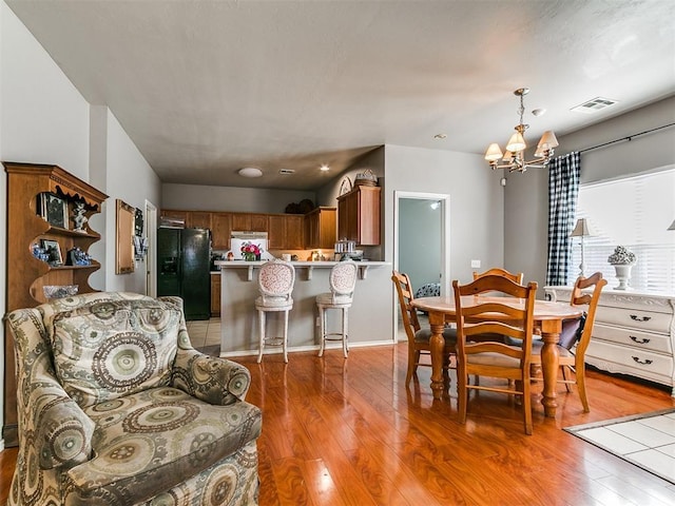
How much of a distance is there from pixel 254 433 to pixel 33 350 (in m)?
0.97

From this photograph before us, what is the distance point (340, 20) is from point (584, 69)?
6.69ft

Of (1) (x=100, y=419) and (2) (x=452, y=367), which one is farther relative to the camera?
(2) (x=452, y=367)

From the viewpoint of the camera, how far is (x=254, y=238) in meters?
7.57

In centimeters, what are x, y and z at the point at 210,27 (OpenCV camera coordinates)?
(-83, -147, 234)

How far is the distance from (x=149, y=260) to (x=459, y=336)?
5.39m

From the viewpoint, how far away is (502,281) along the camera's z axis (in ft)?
7.59

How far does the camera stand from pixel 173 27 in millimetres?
2336

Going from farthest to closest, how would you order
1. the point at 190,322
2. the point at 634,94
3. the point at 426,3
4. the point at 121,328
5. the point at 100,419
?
the point at 190,322 > the point at 634,94 > the point at 426,3 > the point at 121,328 > the point at 100,419

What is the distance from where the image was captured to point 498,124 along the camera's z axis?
13.4ft

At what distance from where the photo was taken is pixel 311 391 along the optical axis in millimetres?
3055

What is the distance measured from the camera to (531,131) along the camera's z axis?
14.2ft

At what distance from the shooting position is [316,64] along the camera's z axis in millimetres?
2797

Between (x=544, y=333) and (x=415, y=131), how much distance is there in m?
2.77

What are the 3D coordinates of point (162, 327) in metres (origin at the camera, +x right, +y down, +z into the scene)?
(-0.90, 0.38, 1.85)

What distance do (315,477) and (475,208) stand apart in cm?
444

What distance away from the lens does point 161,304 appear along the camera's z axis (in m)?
1.92

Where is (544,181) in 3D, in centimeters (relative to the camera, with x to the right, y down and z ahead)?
(270, -93, 468)

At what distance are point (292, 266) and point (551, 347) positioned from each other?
2.48 m

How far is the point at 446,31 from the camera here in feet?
7.76

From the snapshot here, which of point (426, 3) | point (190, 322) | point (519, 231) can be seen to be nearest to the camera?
point (426, 3)

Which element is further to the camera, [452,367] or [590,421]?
[452,367]

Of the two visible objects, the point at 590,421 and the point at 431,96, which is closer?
the point at 590,421
